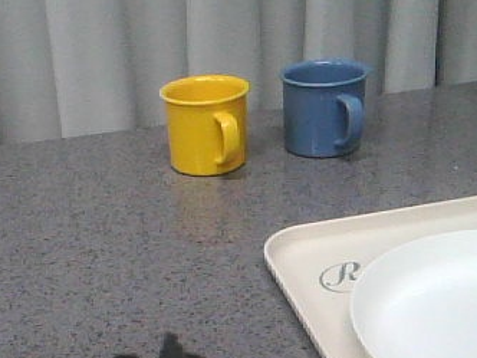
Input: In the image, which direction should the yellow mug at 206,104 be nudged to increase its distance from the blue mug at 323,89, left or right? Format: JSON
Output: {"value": "left"}
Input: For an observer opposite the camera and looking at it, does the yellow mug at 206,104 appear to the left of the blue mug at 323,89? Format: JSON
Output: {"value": "no"}
